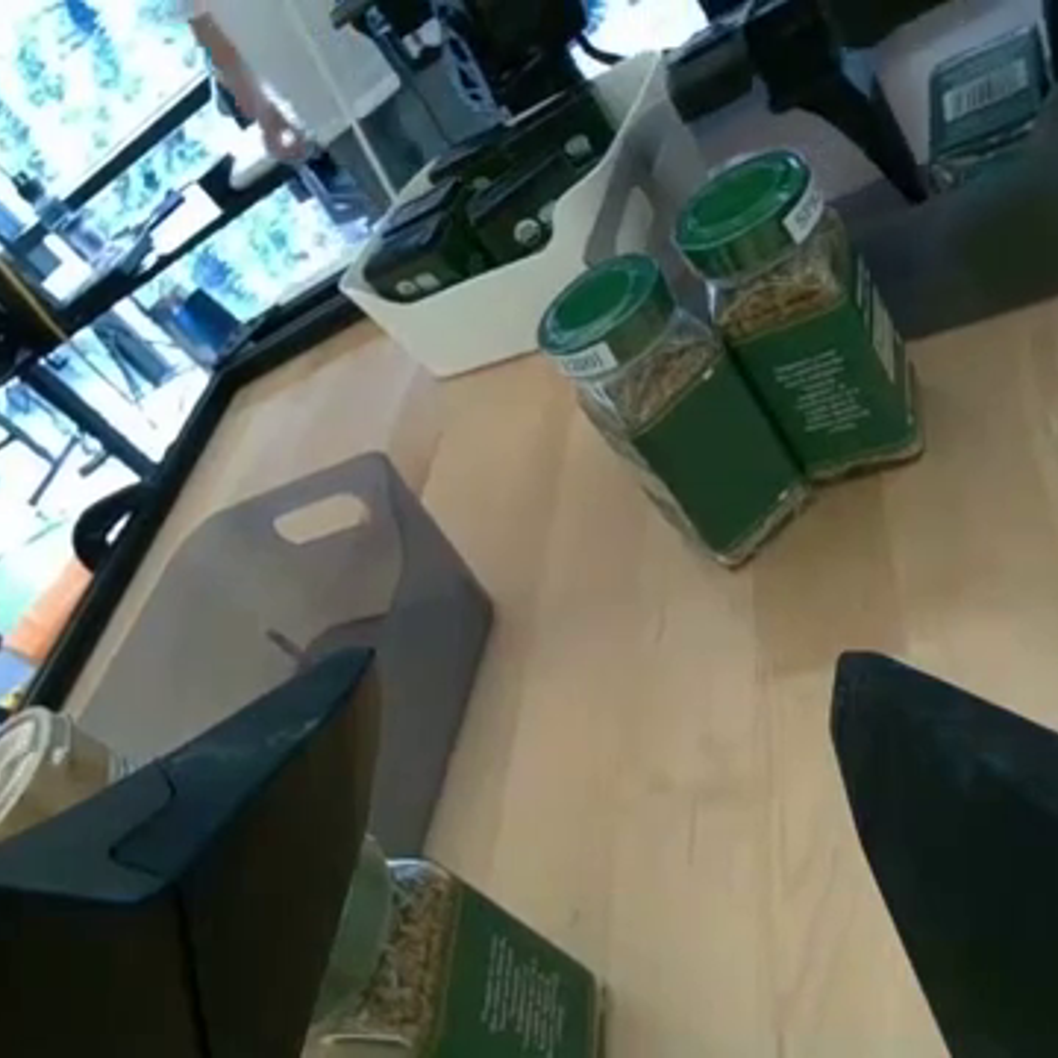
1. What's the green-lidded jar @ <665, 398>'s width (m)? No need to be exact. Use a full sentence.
The real-world width of the green-lidded jar @ <665, 398> is close to 0.04 m.
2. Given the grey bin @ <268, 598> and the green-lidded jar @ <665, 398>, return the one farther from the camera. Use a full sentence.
Comparing the grey bin @ <268, 598> with the green-lidded jar @ <665, 398>, the object at greater depth is the grey bin.
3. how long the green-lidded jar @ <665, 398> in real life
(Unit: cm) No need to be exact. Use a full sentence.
Measured end to end, the green-lidded jar @ <665, 398> is approximately 11 cm.
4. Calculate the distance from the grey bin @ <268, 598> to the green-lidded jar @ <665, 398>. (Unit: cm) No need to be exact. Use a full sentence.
In the real scene, the grey bin @ <268, 598> and the green-lidded jar @ <665, 398> are separated by 24 cm, point to point.
